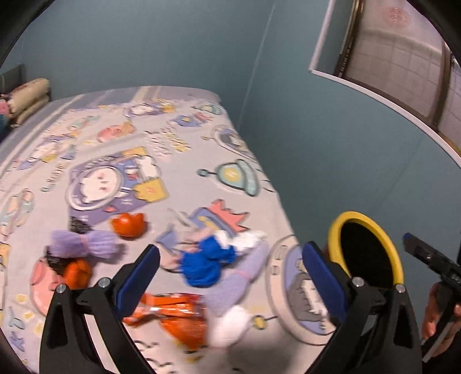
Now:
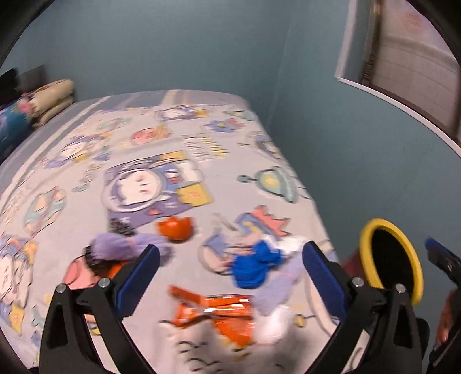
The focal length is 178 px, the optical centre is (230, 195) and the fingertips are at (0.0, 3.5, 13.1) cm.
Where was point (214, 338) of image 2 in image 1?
[163, 338]
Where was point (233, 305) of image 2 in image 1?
[181, 305]
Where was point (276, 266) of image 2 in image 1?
[231, 264]
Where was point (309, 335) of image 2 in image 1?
[270, 338]
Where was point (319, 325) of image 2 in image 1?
[283, 326]
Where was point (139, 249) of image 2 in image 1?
[92, 246]
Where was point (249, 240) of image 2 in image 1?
[199, 235]
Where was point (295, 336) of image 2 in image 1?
[253, 339]
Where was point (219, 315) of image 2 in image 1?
[165, 315]
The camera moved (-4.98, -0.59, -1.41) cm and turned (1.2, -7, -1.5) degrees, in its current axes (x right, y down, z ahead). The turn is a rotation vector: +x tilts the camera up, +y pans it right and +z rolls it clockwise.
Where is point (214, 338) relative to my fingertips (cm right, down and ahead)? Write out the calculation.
In image 1: (163, 338)
Lens distortion: too large to triangulate
Estimated depth: about 19.3 cm
Right of the camera: about -2.4 cm
Down from the camera: about 20.6 cm
From the fingertips = (right, down, depth) - fingertips = (-2.4, 20.6, 19.3) - (0.0, 3.5, 13.1) = (-2.4, 17.1, 6.2) cm
If I closed now, would that point be between the fingertips? no
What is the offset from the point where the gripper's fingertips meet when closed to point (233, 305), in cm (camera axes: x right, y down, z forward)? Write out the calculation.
In image 1: (181, 305)
Lens distortion: too large to triangulate
Estimated depth: about 20.0 cm
Right of the camera: about 0.3 cm
Down from the camera: about 14.4 cm
From the fingertips = (right, down, depth) - fingertips = (0.3, 14.4, 20.0) - (0.0, 3.5, 13.1) = (0.3, 10.9, 6.9) cm
If I closed now, would that point be between the fingertips? no
